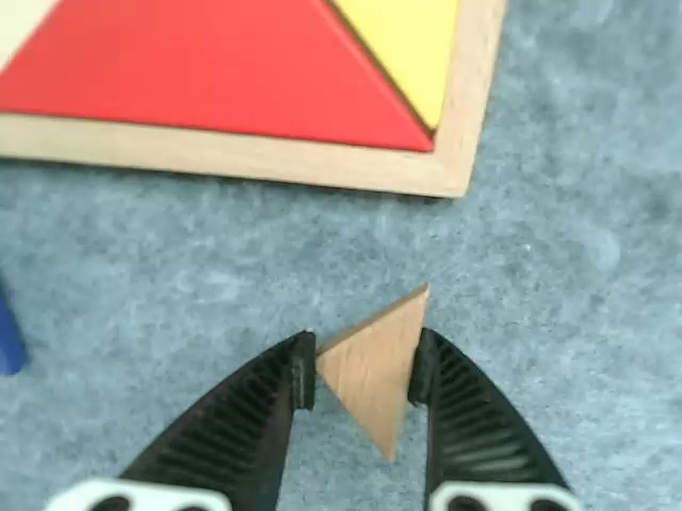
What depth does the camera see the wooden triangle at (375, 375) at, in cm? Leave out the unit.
12.1
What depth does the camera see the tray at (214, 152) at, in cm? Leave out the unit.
10.5
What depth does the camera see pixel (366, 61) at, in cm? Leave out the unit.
9.6
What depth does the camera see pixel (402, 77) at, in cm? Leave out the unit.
9.8
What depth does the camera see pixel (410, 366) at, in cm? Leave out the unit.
12.1
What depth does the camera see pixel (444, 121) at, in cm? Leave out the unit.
10.3
